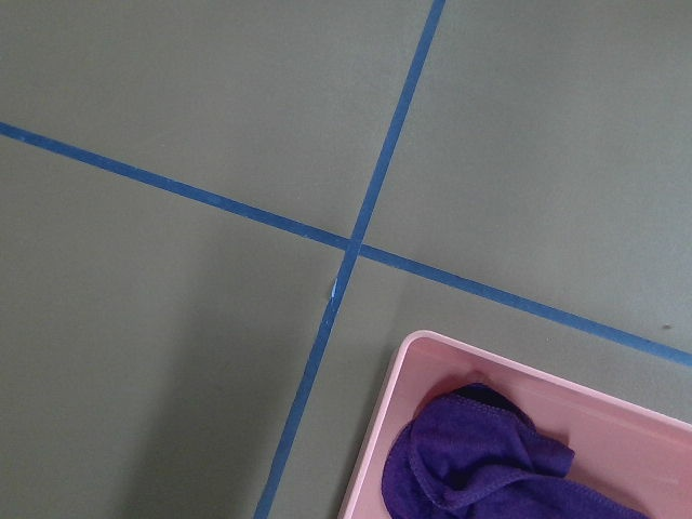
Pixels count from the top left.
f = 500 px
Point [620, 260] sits 407 mm from the camera.
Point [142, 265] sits 399 mm from the camera.
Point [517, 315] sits 399 mm from the camera.
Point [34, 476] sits 374 mm from the camera.
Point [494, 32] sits 435 mm from the camera.
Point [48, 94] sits 419 mm from the camera.
